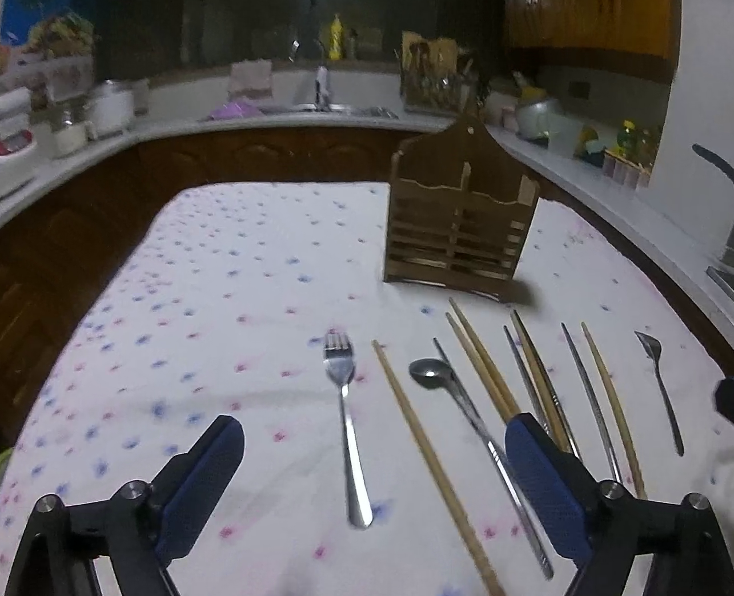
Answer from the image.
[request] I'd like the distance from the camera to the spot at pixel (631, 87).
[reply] 0.93 metres
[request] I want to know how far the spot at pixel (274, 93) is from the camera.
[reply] 1.55 metres
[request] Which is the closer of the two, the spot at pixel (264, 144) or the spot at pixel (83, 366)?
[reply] The spot at pixel (83, 366)
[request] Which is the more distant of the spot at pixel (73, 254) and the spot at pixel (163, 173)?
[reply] The spot at pixel (163, 173)
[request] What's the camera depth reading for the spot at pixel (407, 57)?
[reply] 1.35 metres
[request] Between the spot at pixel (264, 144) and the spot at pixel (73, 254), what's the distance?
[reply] 0.79 metres
